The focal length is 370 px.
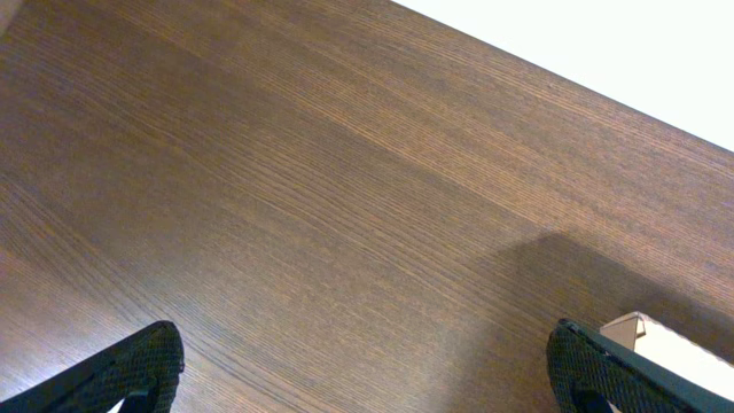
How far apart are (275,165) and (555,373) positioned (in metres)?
0.338

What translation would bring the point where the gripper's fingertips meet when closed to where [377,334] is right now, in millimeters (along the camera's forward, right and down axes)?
(264, 11, 89)

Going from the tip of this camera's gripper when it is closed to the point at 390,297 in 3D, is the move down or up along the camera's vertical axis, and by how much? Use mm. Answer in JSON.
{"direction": "down", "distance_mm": 54}

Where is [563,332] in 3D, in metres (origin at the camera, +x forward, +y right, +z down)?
(0.089, 0.047, 0.030)

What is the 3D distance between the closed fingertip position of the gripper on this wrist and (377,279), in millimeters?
274

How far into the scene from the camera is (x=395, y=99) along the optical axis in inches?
15.33

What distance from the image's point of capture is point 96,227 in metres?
0.389

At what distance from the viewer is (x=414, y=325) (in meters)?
0.359

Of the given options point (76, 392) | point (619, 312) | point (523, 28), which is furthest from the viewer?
point (523, 28)

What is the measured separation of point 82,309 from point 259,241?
197 millimetres

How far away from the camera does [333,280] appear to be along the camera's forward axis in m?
0.369

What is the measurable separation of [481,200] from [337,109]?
0.174 m

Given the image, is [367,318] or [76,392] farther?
[367,318]

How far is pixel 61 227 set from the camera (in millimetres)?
391

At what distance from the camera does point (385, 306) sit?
0.362 m

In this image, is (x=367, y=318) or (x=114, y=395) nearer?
(x=114, y=395)

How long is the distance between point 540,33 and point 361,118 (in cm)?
20.4

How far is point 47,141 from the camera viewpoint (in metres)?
0.405

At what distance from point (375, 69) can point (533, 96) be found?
0.167 metres

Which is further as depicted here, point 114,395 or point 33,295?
point 33,295

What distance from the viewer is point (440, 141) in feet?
1.250

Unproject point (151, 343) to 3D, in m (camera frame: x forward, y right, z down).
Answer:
(0.082, -0.048, 0.030)

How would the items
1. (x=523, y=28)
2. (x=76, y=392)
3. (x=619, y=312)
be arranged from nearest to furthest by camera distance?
(x=76, y=392) < (x=619, y=312) < (x=523, y=28)

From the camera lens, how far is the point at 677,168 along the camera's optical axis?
36.5 centimetres

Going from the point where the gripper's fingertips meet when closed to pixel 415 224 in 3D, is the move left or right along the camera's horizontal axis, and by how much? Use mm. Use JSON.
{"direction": "right", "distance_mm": 48}

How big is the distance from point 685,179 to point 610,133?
8.3cm

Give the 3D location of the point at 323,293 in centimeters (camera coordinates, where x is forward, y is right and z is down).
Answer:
(36.7, -4.3, 8.4)
